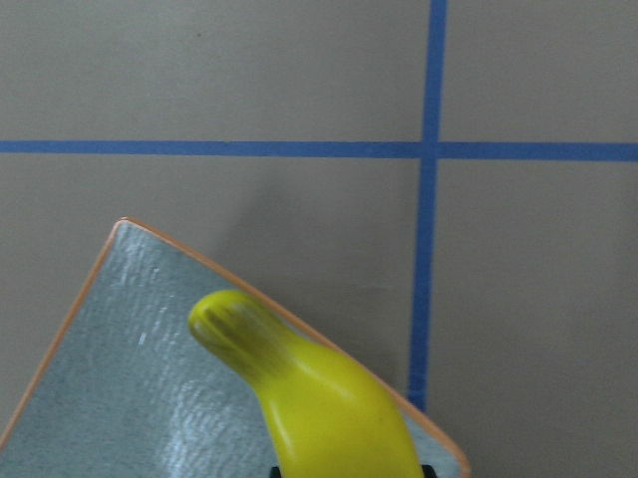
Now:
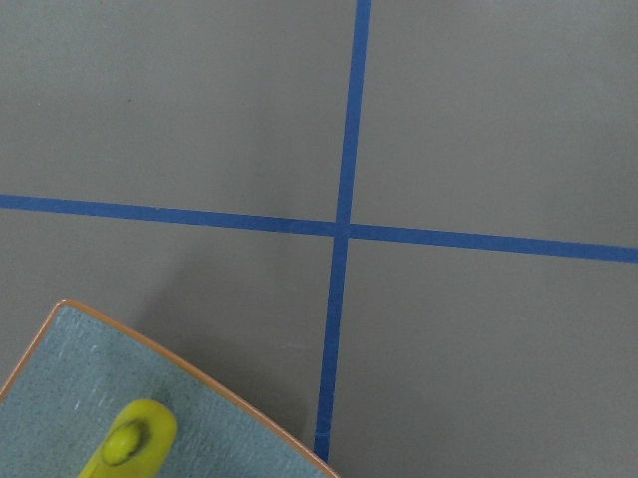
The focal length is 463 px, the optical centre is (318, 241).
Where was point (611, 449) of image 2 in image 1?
out of view
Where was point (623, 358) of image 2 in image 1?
out of view
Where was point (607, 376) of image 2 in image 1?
out of view
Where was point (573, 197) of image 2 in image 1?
out of view
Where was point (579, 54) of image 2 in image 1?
out of view
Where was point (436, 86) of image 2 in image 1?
out of view
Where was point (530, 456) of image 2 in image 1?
out of view
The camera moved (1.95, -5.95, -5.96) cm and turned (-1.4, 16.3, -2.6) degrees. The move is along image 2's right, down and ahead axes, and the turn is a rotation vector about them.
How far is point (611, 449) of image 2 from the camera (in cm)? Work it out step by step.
In image 1: out of view, so can't triangulate
Depth ~ 29.5 cm
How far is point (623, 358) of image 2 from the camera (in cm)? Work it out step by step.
In image 1: out of view, so can't triangulate
Depth ~ 29.9 cm
